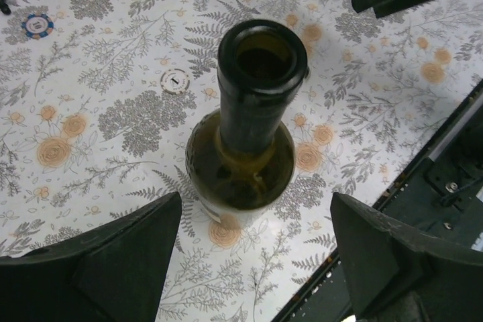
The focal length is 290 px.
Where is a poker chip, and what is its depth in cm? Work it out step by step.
Location: (37, 25)
Edge pixels: (26, 32), (49, 18)
Size in pixels = √((49 - 26)² + (32 - 18)²) = 27 px
Physical size ≈ 3.6 cm
Depth = focal length × physical size / size in pixels = 290 × 3.6 / 27 = 38.7 cm
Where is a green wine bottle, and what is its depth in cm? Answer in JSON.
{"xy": [240, 147], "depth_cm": 13.7}
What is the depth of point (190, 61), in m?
0.415
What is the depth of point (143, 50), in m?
0.412
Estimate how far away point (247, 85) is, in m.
0.087
